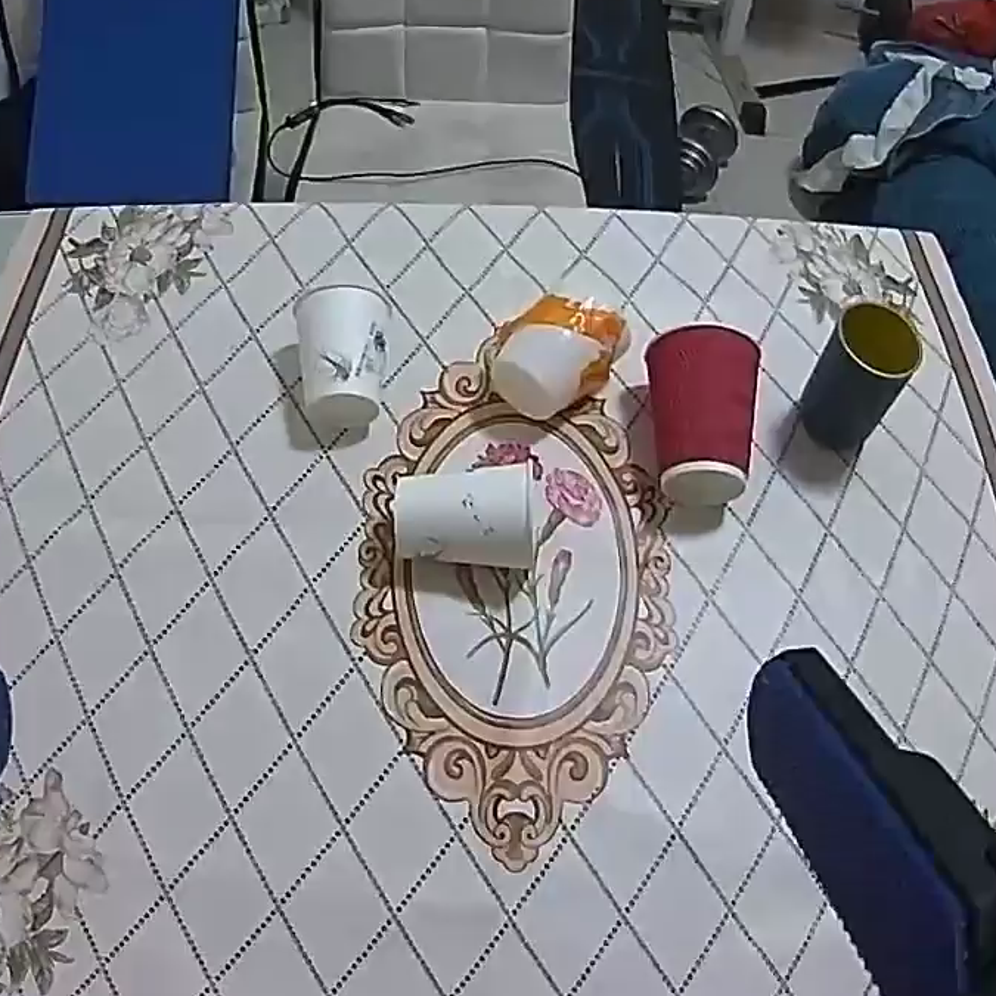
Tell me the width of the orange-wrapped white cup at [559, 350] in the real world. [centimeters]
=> 10.2 centimeters
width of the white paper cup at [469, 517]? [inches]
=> 2.2 inches
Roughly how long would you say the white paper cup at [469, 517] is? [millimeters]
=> 86 millimeters
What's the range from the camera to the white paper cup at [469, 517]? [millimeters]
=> 546 millimeters
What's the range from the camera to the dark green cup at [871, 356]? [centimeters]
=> 59.0 centimeters
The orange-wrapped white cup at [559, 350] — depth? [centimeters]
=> 61.6 centimeters
